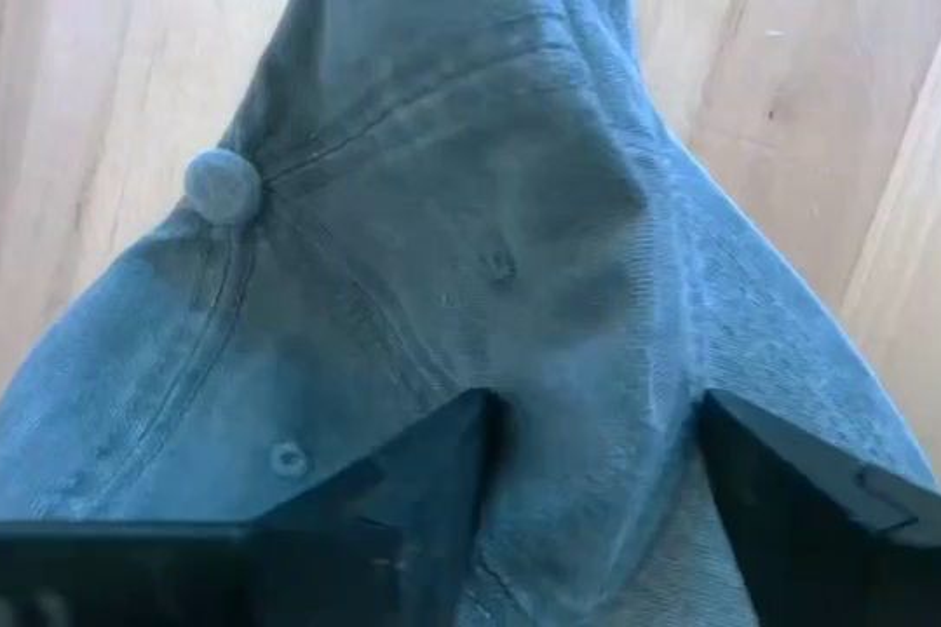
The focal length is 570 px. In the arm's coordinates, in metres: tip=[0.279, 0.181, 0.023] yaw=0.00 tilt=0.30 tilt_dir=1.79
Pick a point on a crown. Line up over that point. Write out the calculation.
Crown: at (586, 349)
Spot straight below the gripper: (599, 417)
Offset right in the image ≈ -0.002 m
Offset up in the image ≈ 0.014 m
Image right, in the arm's axes = (cos(yaw), sin(yaw)) = (cos(0.00), sin(0.00)) = (1.000, 0.000)
Image up, in the arm's axes = (-sin(yaw), cos(yaw)) = (0.000, 1.000)
Move = offset right × image right + offset up × image up = -0.002 × (1.000, 0.000) + 0.014 × (0.000, 1.000) = (-0.002, 0.014) m
New position = tip + move = (0.279, 0.181) + (-0.002, 0.014) = (0.277, 0.195) m
Distance to move = √((-0.002)² + 0.014²) = 0.014 m
Lined up already (within 0.02 m)? 0.014 < 0.02, so yes
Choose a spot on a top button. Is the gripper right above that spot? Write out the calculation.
Top button: at (220, 183)
Spot straight below the gripper: (599, 417)
Offset right in the image ≈ -0.076 m
Offset up in the image ≈ 0.047 m
Image right, in the arm's axes = (cos(yaw), sin(yaw)) = (cos(0.00), sin(0.00)) = (1.000, 0.000)
Image up, in the arm's axes = (-sin(yaw), cos(yaw)) = (0.000, 1.000)
Move = offset right × image right + offset up × image up = -0.076 × (1.000, 0.000) + 0.047 × (0.000, 1.000) = (-0.076, 0.047) m
New position = tip + move = (0.279, 0.181) + (-0.076, 0.047) = (0.203, 0.228) m
Distance to move = √((-0.076)² + 0.047²) = 0.089 m
Lined up (within 0.02 m)? 0.089 ≥ 0.02, so no
